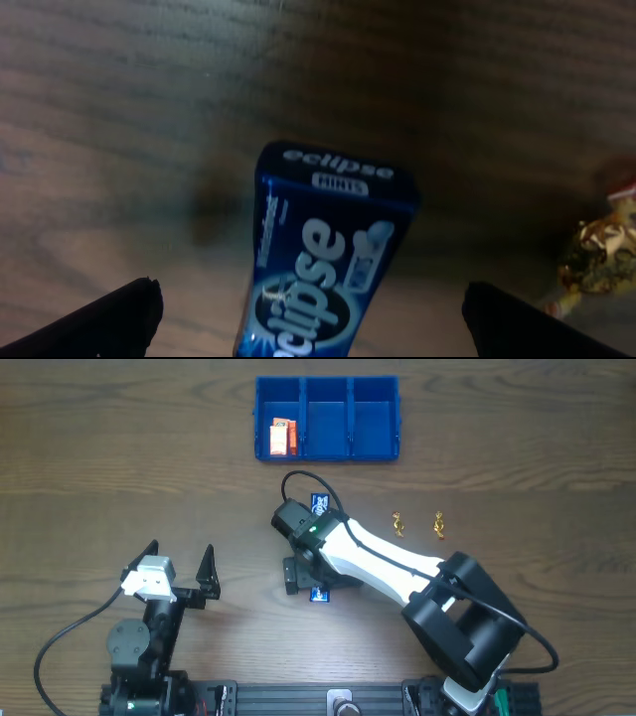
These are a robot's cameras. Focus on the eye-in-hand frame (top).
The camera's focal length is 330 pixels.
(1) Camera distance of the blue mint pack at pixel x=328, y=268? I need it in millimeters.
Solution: 80mm
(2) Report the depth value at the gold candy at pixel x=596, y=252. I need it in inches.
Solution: 3.4in
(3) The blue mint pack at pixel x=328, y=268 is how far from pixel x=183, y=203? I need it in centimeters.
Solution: 5.3cm
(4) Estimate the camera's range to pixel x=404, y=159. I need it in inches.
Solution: 3.7in
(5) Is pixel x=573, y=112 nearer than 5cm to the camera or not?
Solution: no
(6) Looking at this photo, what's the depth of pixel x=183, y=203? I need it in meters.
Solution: 0.104m
